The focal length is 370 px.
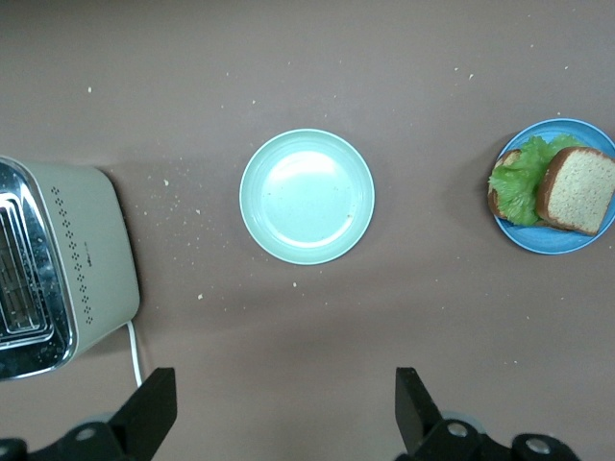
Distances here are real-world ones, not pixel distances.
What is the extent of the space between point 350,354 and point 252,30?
518 millimetres

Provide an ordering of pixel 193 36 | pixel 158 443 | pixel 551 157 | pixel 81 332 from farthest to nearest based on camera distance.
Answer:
pixel 193 36 → pixel 551 157 → pixel 81 332 → pixel 158 443

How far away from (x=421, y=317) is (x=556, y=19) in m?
0.48

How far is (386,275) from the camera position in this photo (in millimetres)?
581

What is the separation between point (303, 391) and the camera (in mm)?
605

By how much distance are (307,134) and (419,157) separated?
0.561ft

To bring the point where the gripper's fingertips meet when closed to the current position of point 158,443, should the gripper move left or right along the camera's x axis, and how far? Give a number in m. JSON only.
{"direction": "left", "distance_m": 0.044}

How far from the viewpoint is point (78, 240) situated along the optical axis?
445mm

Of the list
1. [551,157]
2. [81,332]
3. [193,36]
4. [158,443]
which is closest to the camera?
[158,443]

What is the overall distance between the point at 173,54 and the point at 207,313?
39.7cm

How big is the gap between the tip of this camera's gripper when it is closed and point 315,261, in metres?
0.40

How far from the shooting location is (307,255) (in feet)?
1.86

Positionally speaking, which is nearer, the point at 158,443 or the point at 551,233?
the point at 158,443

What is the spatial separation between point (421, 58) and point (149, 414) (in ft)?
1.87

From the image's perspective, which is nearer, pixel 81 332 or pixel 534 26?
pixel 81 332

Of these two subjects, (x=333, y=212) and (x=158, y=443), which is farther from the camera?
(x=333, y=212)

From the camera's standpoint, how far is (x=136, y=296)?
1.847 feet

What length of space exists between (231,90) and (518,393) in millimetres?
658

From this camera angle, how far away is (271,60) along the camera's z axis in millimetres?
547

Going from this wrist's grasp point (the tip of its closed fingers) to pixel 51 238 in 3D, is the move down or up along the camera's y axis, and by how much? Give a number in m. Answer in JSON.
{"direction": "up", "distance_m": 0.058}

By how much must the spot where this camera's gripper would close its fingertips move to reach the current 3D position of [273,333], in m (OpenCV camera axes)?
(-0.049, 0.096, 0.430)

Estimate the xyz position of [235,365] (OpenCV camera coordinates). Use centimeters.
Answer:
(-12.1, 21.2, 60.1)

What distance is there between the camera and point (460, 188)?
56.4 centimetres

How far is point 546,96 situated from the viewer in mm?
547

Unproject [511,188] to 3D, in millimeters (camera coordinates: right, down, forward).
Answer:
(276, -63, 507)

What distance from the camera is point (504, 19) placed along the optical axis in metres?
0.54

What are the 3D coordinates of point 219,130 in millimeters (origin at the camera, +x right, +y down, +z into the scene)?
(-137, -157, 559)
